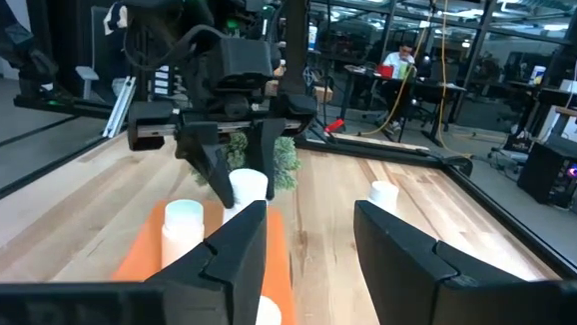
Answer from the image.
front-most of the spot at (499, 190), the spot at (214, 68) = the spot at (214, 68)
larger camera distance the spot at (99, 224) or the spot at (20, 135) = the spot at (20, 135)
the spot at (350, 142) camera range = 80.5 cm
the spot at (243, 233) camera depth = 7.9 cm
the spot at (114, 232) depth (from camera) = 37.5 cm
direct distance the spot at (99, 224)–the spot at (214, 68) = 24.4 cm
